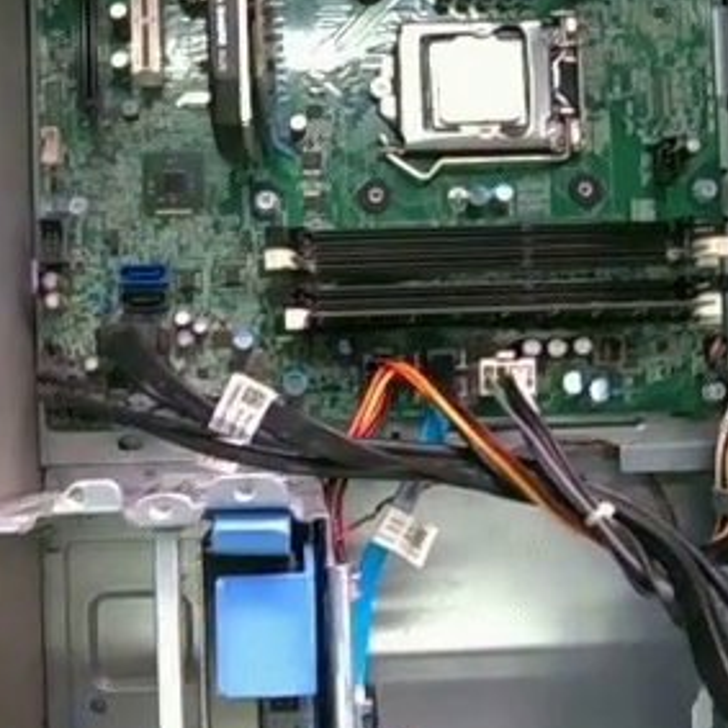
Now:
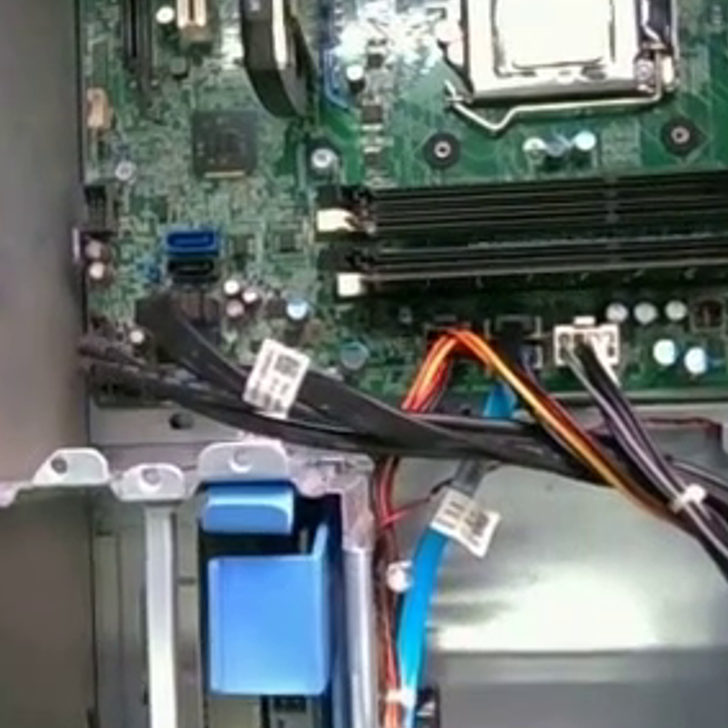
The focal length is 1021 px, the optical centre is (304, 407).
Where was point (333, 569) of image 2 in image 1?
[319, 584]
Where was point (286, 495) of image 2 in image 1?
[284, 520]
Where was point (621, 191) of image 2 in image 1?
[535, 238]
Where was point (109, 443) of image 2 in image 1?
[59, 463]
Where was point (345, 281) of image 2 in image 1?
[292, 316]
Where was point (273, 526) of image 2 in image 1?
[275, 548]
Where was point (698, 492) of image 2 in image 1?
[608, 508]
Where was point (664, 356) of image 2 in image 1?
[572, 386]
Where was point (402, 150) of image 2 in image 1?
[339, 195]
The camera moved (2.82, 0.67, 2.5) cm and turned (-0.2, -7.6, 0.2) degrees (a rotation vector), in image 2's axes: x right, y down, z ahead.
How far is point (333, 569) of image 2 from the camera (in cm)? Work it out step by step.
In image 1: (319, 584)
Lens distortion: small
With the camera's turn undone = (319, 584) rotated by (0.2, 7.6, -0.2) degrees = (456, 582)
Parallax in x = 456 - 333 = 123 px
Pixels from centre = 456 - 304 = 152 px
Depth = (focal length × move right - pixels from centre × move ahead) / parallax = (1021 × 2.82 - 152 × 2.5) / 123 = (2879.22 - 380) / 123 = 2499.22 / 123 = 20.3 cm
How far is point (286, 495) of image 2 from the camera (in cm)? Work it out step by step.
In image 1: (284, 520)
Lens distortion: small
With the camera's turn undone = (284, 520) rotated by (0.2, 7.6, -0.2) degrees = (420, 517)
Parallax in x = 420 - 286 = 134 px
Pixels from centre = 420 - 304 = 116 px
Depth = (focal length × move right - pixels from centre × move ahead) / parallax = (1021 × 2.82 - 116 × 2.5) / 134 = (2879.22 - 290) / 134 = 2589.22 / 134 = 19.3 cm
